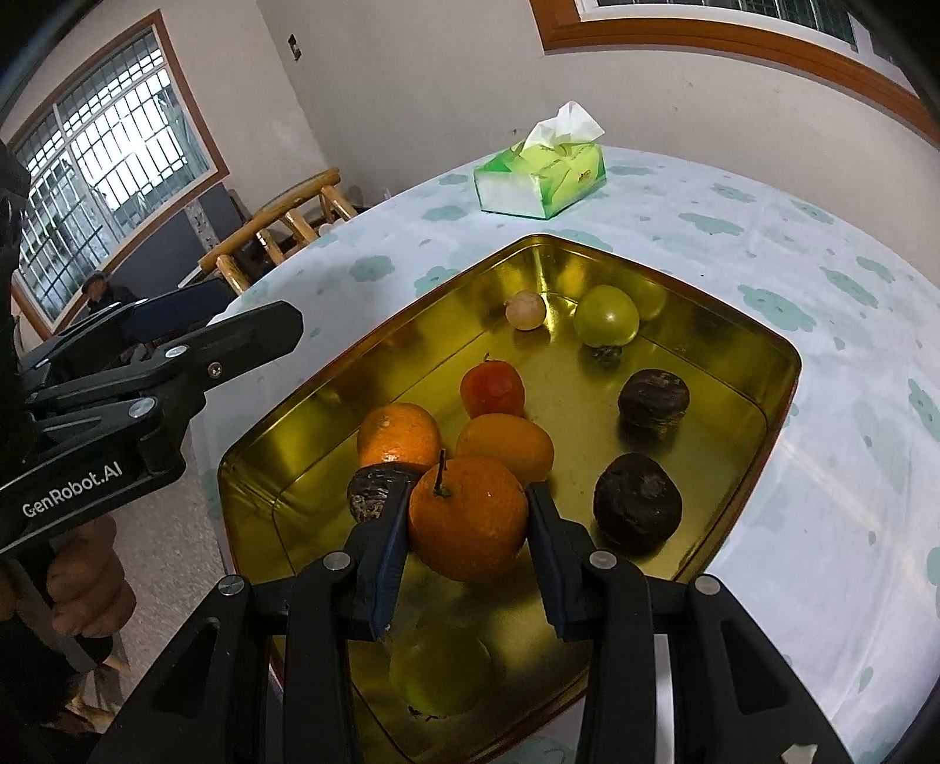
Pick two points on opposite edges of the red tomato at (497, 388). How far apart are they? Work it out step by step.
Actual span ≈ 3.1 cm
Edges: (459, 390), (523, 387)
Span in the image = √((523 - 459)² + (390 - 387)²) = 64 px
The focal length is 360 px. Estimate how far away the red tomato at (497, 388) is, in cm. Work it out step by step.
Distance = focal length · actual span / span in the image = 360 · 3.1 / 64 = 17.4 cm
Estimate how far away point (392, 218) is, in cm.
43.5
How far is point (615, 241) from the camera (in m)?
0.271
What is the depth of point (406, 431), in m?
0.159
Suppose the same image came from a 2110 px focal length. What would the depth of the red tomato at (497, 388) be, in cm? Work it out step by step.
Distance = focal length · actual span / span in the image = 2110 · 3.1 / 64 = 102.2 cm
